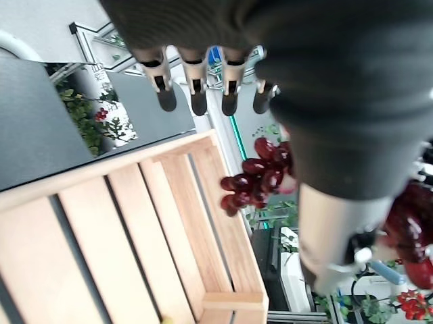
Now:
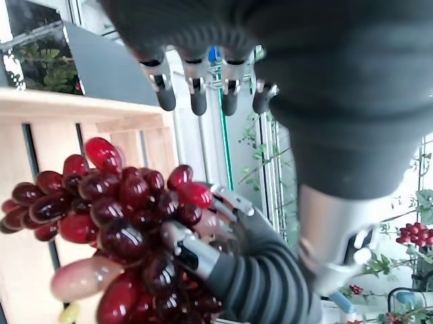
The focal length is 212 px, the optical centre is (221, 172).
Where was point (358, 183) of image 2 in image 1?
on the gripper
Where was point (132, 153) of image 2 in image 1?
[185, 174]
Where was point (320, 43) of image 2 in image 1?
on the gripper
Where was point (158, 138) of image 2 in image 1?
[207, 157]
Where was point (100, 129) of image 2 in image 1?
[154, 160]
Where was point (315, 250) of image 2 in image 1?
on the gripper
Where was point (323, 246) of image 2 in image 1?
on the gripper
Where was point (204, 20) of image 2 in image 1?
on the gripper
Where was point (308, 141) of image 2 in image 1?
on the gripper
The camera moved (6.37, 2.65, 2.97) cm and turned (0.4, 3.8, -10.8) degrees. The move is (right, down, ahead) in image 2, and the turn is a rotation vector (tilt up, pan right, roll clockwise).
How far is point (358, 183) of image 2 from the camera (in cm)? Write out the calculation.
Same point in image 1: it moves with the camera, so can't triangulate
Estimated depth ≈ 6.1 cm
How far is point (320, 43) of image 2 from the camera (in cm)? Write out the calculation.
Same point in image 1: it moves with the camera, so can't triangulate
Estimated depth ≈ 4.6 cm
